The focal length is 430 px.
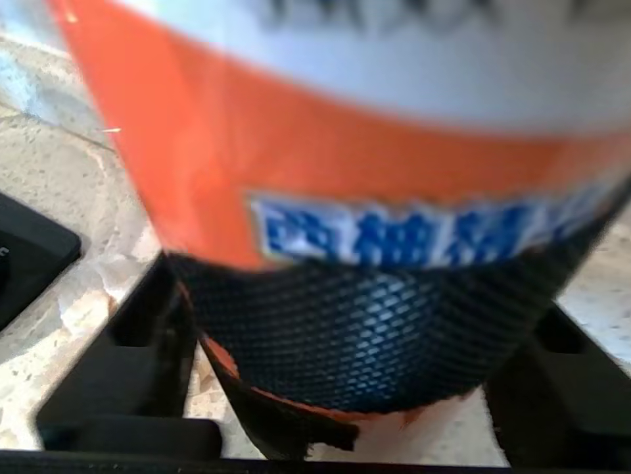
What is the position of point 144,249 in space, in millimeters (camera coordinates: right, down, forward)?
(-72, 5, 178)

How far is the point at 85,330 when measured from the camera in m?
0.153

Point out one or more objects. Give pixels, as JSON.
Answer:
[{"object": "orange-labelled bottle", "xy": [332, 132]}]

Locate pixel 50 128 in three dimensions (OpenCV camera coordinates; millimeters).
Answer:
(-149, -61, 233)

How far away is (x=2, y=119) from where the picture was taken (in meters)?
0.241

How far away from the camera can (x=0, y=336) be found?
152 millimetres

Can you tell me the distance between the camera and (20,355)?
0.147 meters

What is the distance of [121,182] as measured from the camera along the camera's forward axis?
0.674 feet

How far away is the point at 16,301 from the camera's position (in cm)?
15.8

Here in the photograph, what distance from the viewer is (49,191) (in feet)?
0.661

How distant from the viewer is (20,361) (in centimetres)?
14.6
